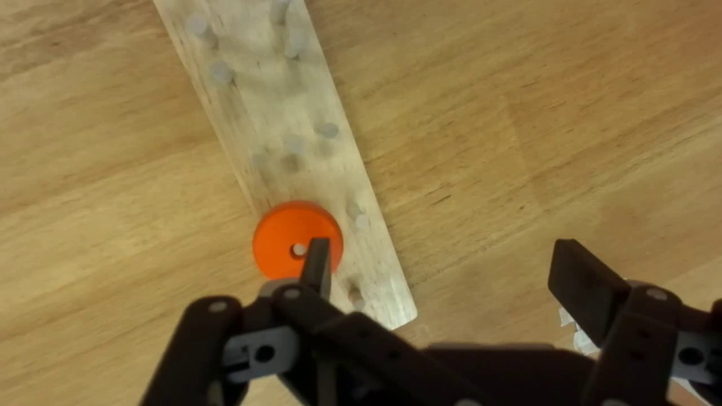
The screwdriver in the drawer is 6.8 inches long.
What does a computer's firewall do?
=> A firewall monitors network traffic and blocks connections that its rules don't allow.
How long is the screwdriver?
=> The screwdriver is 6.8 inches long.
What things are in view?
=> A wooden board with pegs, a round disc with a hole, a wooden surface and a black gripper are in view.
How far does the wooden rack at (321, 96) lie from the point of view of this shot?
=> Maybe 17.7 cm.
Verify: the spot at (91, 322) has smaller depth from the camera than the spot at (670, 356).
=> No.
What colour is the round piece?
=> The round piece is orange.
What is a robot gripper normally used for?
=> Grasping and moving objects.
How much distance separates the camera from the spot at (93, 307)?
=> Close to 18.5 cm.
